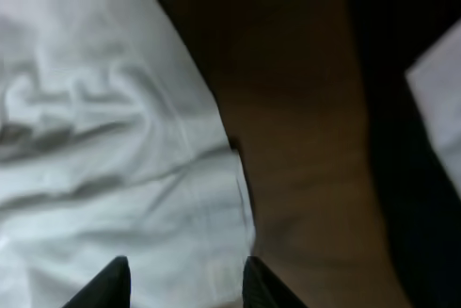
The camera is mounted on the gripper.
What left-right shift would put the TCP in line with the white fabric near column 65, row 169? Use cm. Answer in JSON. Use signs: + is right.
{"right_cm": -7.6}
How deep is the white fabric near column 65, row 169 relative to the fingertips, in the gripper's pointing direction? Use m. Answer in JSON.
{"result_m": 0.098}
